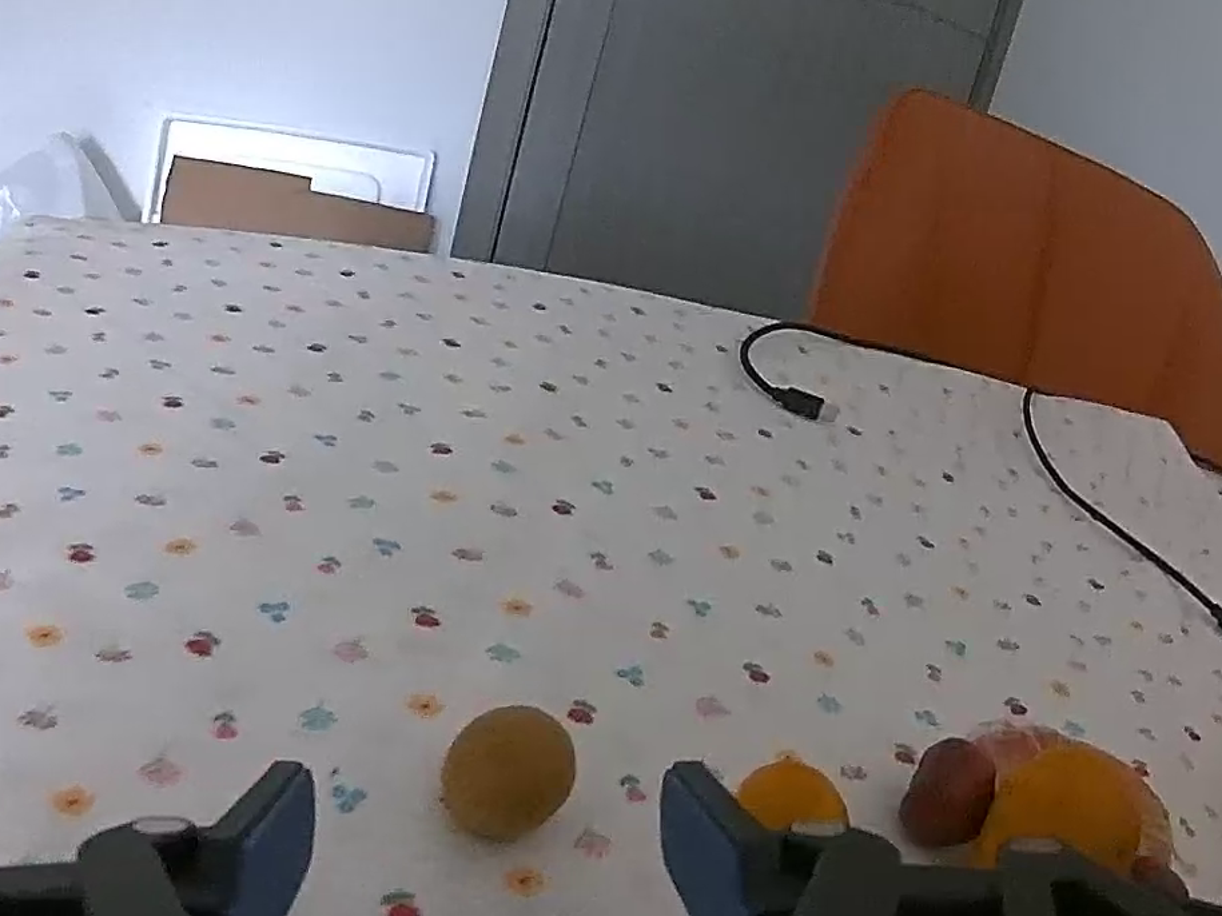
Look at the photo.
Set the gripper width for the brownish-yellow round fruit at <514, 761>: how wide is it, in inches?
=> 1.1 inches
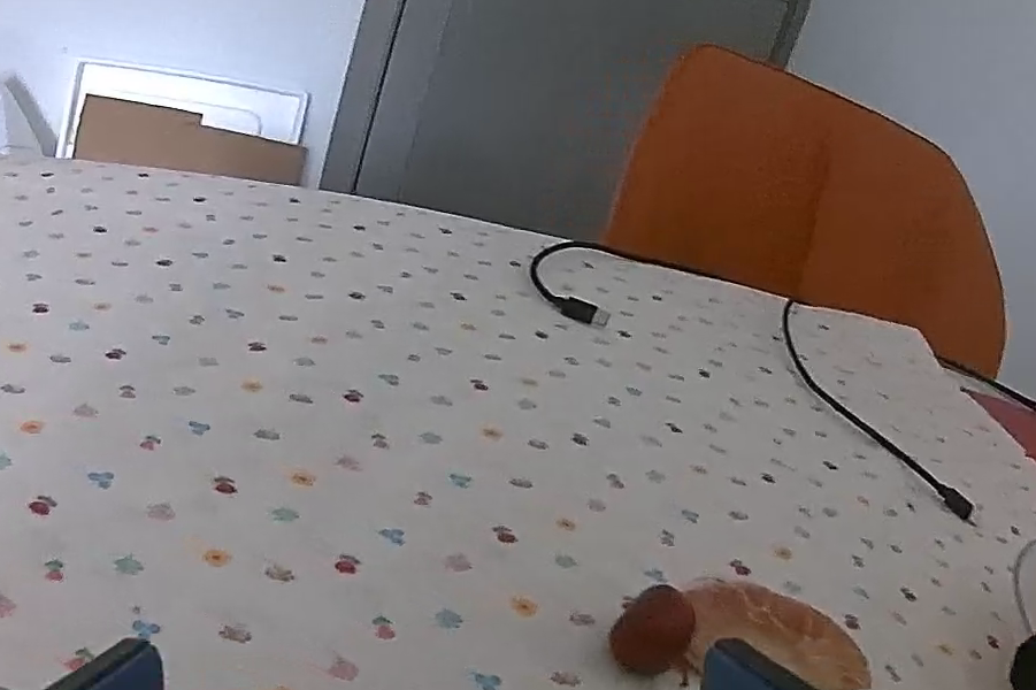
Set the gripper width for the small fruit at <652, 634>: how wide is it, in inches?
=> 1.1 inches
